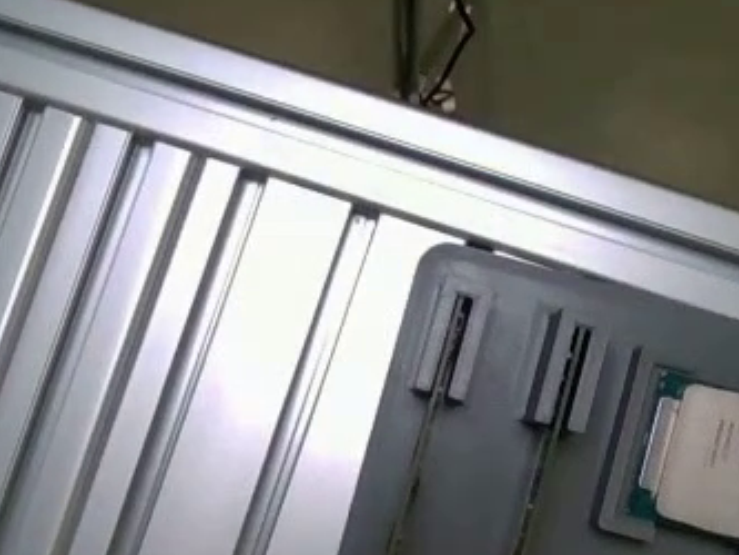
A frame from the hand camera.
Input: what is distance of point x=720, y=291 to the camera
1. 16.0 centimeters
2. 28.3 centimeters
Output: 2
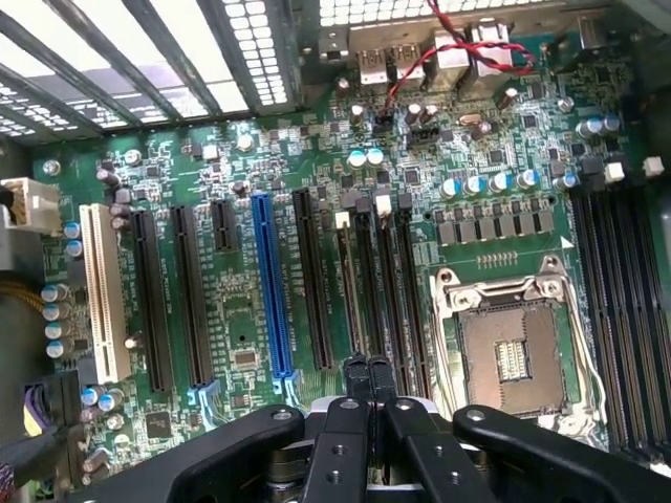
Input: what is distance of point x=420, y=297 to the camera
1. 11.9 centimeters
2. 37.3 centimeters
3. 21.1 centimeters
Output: 3
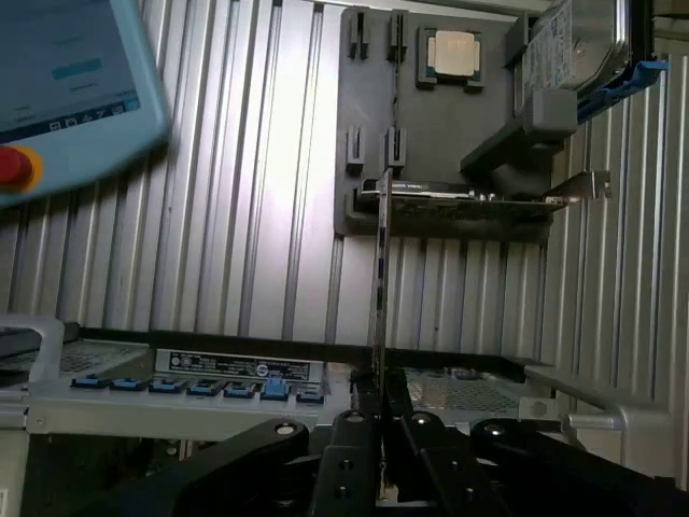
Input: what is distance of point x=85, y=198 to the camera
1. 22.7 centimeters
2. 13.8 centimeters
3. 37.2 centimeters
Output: 3
